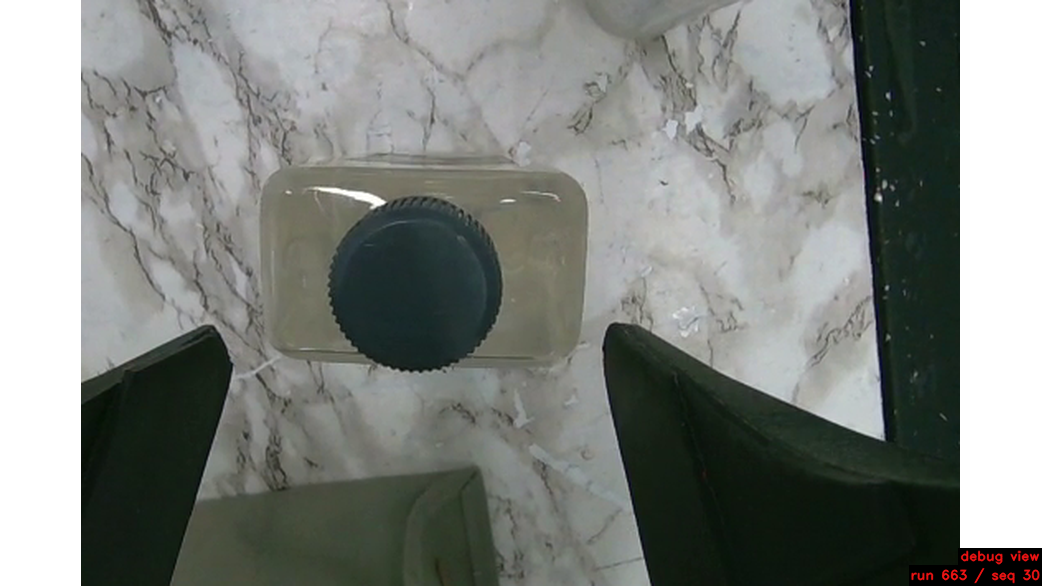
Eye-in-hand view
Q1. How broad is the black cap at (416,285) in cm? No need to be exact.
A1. 3 cm

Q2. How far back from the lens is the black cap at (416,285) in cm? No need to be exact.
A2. 13 cm

